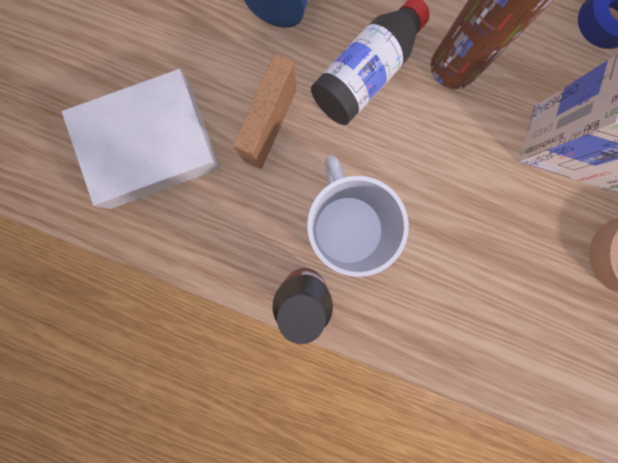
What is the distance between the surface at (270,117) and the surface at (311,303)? 18.2 cm
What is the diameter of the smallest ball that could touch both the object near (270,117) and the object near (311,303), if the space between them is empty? 11.4 cm
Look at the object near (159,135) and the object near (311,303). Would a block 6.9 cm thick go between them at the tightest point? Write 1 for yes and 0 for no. 1
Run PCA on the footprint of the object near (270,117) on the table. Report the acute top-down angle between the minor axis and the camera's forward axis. 67°
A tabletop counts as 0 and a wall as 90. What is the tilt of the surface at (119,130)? 0°
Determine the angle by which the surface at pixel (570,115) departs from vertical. 0°
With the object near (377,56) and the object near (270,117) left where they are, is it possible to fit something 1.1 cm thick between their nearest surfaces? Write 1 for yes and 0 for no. 1
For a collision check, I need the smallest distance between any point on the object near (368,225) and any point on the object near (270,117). 6.1 cm
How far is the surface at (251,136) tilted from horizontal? 0°
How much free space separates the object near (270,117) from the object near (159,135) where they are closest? 2.7 cm
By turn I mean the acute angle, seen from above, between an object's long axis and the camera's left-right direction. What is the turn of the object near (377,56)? 48°
